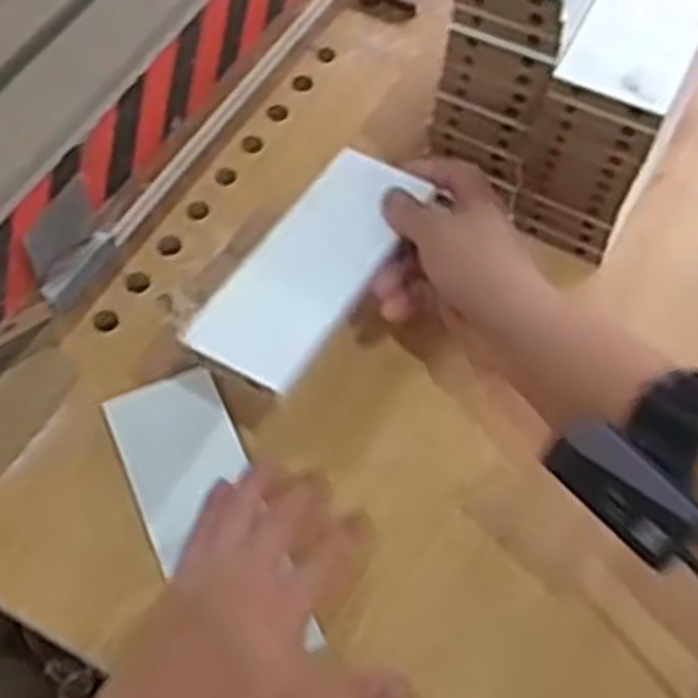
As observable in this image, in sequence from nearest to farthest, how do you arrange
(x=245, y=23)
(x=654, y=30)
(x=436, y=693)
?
(x=436, y=693) < (x=654, y=30) < (x=245, y=23)

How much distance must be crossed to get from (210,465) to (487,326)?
16.3cm

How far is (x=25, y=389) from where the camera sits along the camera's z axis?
0.591m

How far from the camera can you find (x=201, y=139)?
63.5 cm

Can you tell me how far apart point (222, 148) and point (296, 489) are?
253 millimetres

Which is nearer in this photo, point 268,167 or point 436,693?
point 436,693

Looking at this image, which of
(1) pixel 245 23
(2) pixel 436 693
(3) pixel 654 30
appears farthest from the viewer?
(1) pixel 245 23

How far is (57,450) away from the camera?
575mm

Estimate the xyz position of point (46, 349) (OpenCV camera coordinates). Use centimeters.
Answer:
(-17.4, 0.0, 60.7)

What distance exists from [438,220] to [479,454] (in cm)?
13.1

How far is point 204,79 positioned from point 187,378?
0.175 m

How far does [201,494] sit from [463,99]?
0.852 ft

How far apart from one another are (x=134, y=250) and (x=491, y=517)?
268mm

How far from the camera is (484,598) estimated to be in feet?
1.740

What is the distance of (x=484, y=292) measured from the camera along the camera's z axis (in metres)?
0.537

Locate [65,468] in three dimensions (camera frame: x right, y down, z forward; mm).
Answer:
(-153, 65, 570)

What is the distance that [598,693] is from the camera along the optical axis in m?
0.509

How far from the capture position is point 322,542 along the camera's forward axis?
52.5 centimetres

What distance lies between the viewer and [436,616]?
0.525 m

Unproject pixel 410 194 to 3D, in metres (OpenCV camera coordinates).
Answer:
(0.034, -0.085, 0.579)

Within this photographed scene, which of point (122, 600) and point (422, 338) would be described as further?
point (422, 338)

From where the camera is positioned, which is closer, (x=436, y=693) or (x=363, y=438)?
(x=436, y=693)

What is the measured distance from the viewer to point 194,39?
0.586 m
